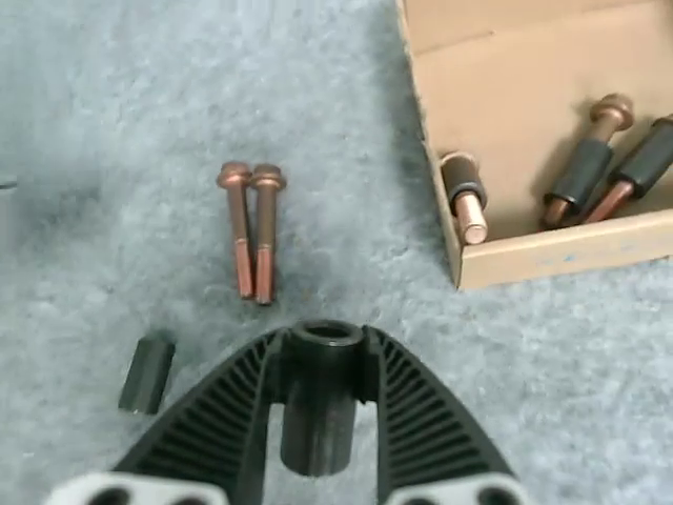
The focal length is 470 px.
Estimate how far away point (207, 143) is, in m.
0.29
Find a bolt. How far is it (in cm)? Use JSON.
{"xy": [267, 181], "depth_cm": 25.6}
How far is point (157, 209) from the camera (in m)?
0.28
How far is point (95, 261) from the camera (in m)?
0.27
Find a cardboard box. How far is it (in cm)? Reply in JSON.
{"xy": [510, 73], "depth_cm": 26.3}
